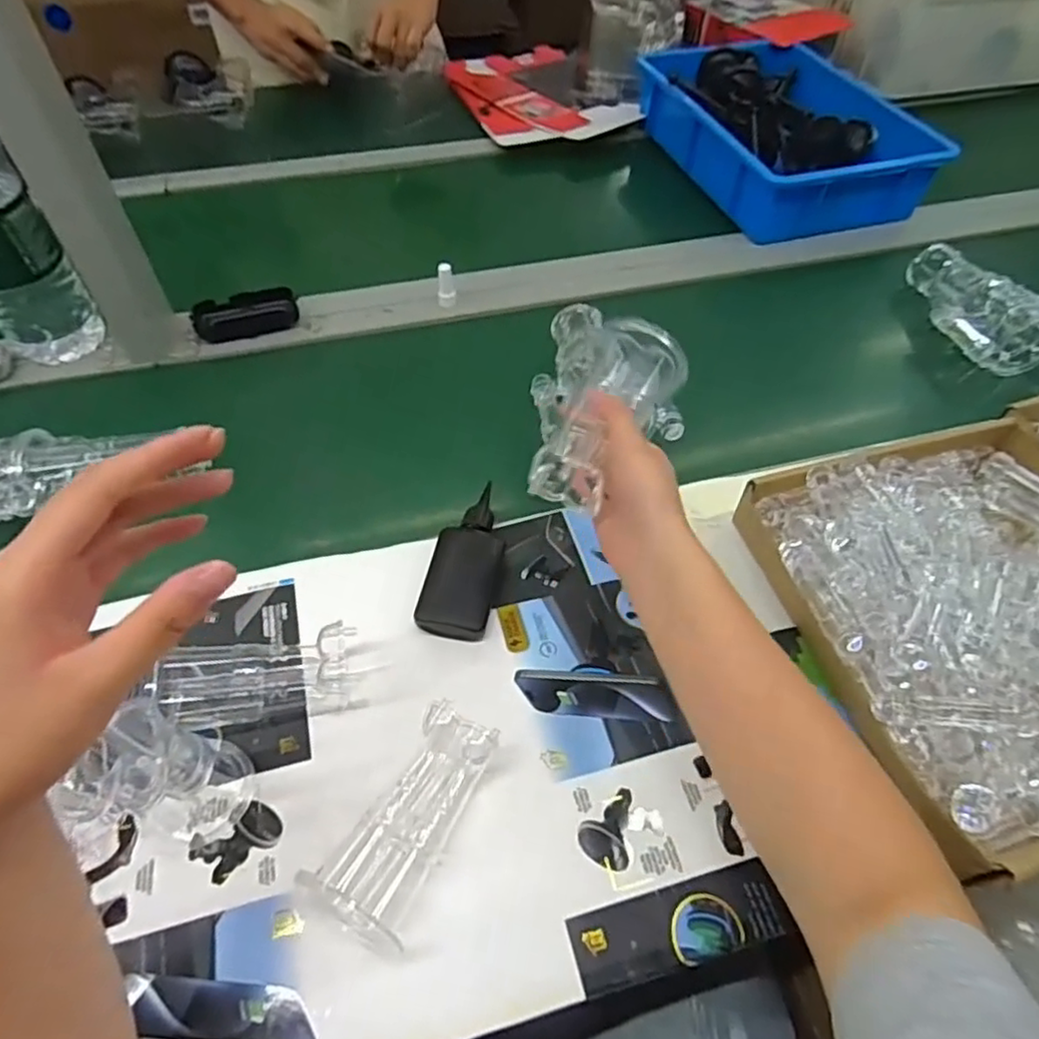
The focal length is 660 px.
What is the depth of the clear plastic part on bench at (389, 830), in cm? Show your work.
Endpoints: (494, 730), (341, 923)
True span ≈ 15.3 cm
Span in the image = √((494 − 341)² + (923 − 730)²) = 246 px
Depth = focal length × true span ÷ span in the image = 660 × 15.3 ÷ 246 = 41.0 cm
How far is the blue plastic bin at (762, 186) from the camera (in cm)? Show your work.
Endpoints: (643, 56), (898, 220)
True span ≈ 43.4 cm
Span in the image = √((898 − 643)² + (220 − 56)²) = 303 px
Depth = focal length × true span ÷ span in the image = 660 × 43.4 ÷ 303 = 94.5 cm
